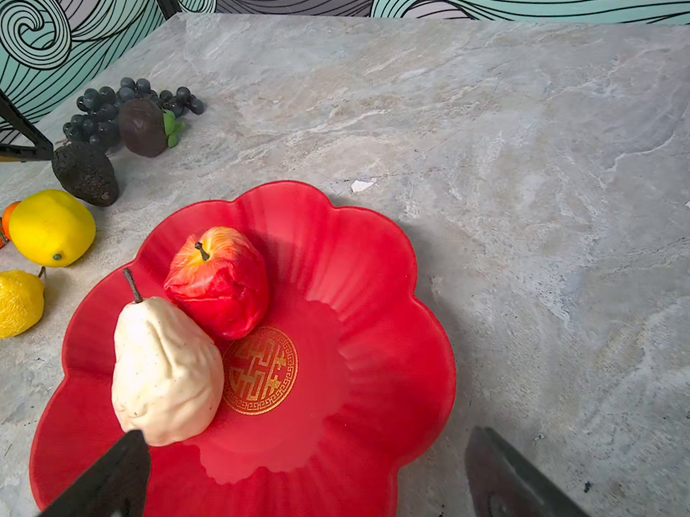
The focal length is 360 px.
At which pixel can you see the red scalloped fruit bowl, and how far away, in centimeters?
(362, 289), 26.1 centimeters

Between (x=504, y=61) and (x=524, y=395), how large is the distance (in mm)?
351

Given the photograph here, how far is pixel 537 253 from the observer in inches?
11.24

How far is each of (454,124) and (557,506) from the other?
35.5cm

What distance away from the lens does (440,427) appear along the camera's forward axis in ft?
0.594

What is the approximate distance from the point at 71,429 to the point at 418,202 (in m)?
0.298

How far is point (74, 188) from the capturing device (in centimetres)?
35.7

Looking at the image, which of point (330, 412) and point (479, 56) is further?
point (479, 56)

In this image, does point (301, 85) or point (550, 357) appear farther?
point (301, 85)

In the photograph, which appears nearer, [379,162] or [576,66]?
[379,162]

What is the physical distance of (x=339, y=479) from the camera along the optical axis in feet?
0.671

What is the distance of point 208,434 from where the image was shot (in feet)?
0.778

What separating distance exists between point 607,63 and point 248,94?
0.408m

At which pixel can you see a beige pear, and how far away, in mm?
(163, 371), 192 mm

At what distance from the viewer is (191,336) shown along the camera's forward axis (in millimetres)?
215

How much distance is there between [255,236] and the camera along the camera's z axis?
293 mm

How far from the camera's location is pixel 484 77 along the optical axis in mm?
412

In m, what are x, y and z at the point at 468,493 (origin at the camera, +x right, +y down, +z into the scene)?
(0.066, 0.120, 0.210)

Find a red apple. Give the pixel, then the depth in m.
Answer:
[218,284], 0.223 m

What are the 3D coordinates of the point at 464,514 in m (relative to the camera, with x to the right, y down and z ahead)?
(0.062, 0.127, 0.205)
